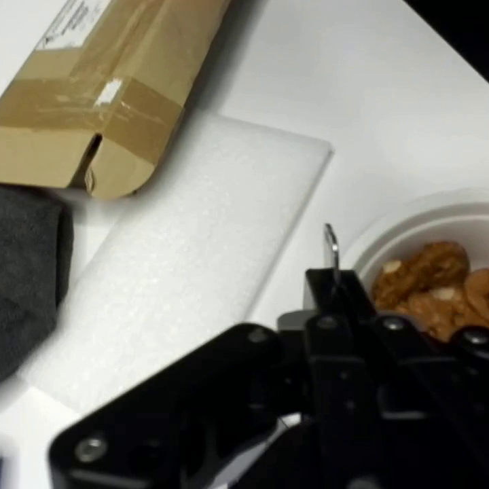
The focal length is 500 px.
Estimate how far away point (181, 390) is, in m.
0.100
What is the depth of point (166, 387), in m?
0.101
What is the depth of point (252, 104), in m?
0.394
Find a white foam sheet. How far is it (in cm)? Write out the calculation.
Pixel: (169, 282)
Endpoints: (81, 411), (277, 130)
Size in pixels = √((277 - 81)² + (411 - 130)²) = 343 px
Physical size ≈ 22.9 cm
Distance from the camera = focal length × physical size / size in pixels = 500 × 22.9 / 343 = 33.4 cm
